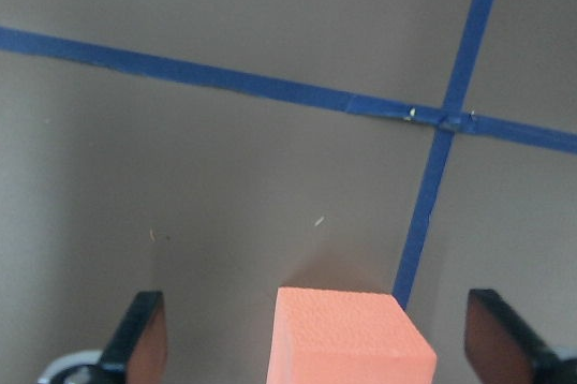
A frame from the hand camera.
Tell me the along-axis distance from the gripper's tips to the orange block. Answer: The orange block is 3.3 centimeters ahead.
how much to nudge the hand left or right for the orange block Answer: 1.7 centimeters right, roughly.
